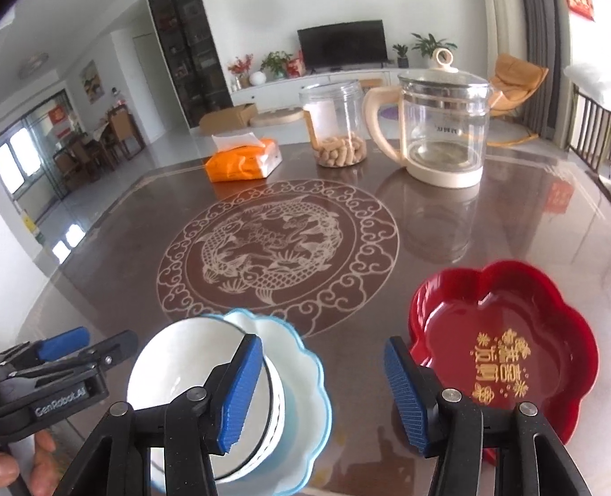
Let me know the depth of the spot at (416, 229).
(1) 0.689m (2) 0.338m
(2)
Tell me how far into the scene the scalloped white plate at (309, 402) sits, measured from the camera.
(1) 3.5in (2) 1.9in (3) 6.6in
(3)
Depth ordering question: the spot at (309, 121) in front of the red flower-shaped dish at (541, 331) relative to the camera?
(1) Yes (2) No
(2)
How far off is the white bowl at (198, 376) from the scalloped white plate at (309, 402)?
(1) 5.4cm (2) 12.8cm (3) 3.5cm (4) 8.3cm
(4)
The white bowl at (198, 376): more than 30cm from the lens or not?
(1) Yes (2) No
(2)
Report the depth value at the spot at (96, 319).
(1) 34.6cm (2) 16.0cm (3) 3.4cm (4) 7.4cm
(1)
